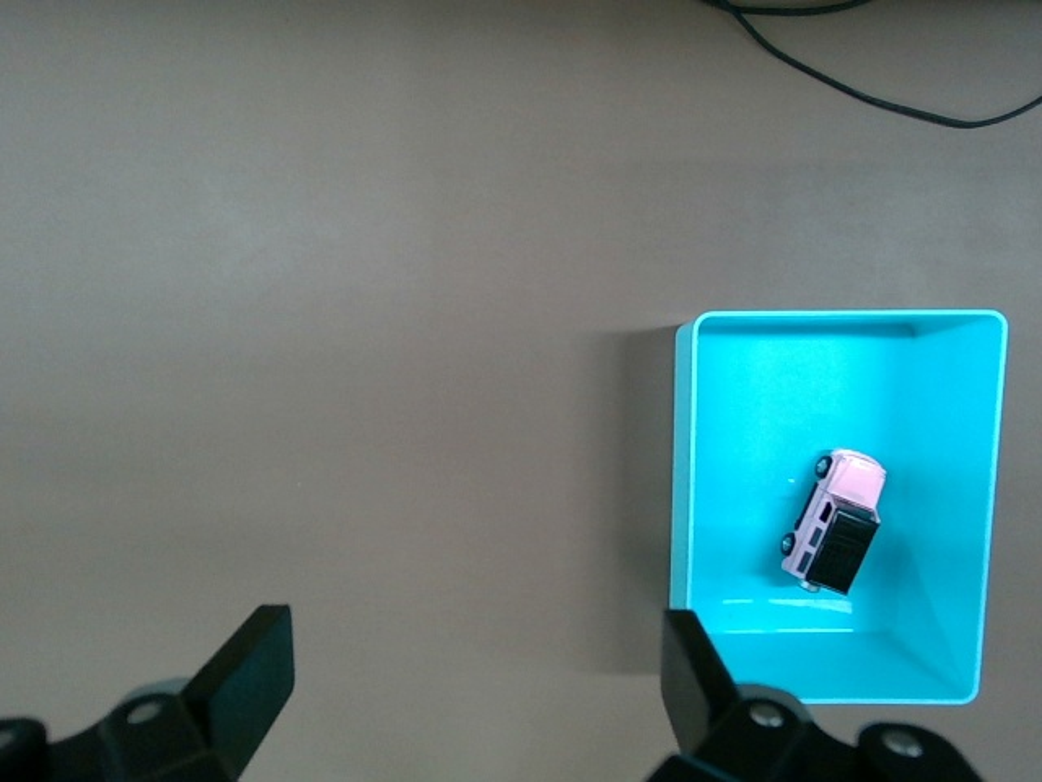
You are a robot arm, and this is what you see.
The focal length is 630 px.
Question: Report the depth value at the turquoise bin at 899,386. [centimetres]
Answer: I'd say 54.0cm.

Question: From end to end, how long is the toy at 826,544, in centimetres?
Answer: I'd guess 12.2cm.

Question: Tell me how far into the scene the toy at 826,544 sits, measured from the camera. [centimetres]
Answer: The toy at 826,544 sits about 51.7cm away.

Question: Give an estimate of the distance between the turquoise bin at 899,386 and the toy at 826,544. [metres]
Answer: 0.152m or so.

